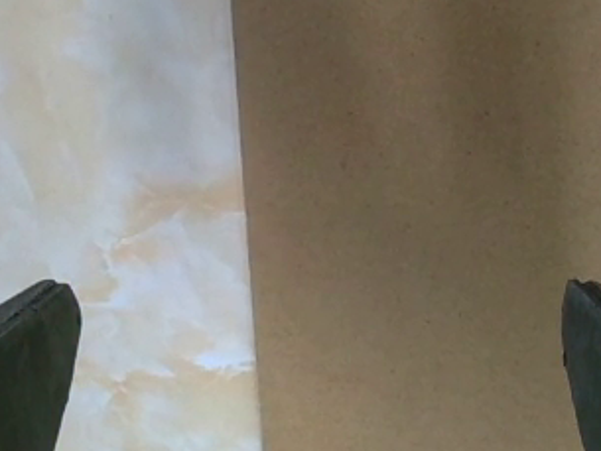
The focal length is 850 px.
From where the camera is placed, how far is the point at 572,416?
186 mm

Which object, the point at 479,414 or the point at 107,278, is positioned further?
the point at 107,278

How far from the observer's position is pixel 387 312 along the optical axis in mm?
193

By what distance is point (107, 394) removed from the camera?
238mm

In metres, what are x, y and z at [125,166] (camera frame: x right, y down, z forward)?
(-0.042, -0.014, 0.204)

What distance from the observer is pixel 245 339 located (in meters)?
0.212

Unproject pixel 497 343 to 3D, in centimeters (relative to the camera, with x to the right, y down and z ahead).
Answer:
(4.3, 2.6, 18.6)

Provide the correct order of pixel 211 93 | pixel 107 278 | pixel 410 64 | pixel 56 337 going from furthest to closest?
pixel 107 278 → pixel 211 93 → pixel 410 64 → pixel 56 337

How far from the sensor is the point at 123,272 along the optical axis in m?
0.218

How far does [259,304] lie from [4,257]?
0.075 m

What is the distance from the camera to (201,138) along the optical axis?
193mm

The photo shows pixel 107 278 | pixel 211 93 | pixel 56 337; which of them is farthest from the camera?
pixel 107 278

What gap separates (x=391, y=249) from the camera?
0.611ft

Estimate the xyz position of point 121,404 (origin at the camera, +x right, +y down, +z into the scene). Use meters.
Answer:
(-0.049, 0.049, 0.237)

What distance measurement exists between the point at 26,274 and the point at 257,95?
0.090 meters

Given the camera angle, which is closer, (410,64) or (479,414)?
(410,64)

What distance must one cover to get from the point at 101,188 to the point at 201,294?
0.117ft

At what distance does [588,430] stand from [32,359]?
84 mm

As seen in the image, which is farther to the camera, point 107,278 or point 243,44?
point 107,278

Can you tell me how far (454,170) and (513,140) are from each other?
0.014 metres

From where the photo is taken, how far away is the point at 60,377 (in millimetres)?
139

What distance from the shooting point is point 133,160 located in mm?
202

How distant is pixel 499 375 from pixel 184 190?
0.083 metres
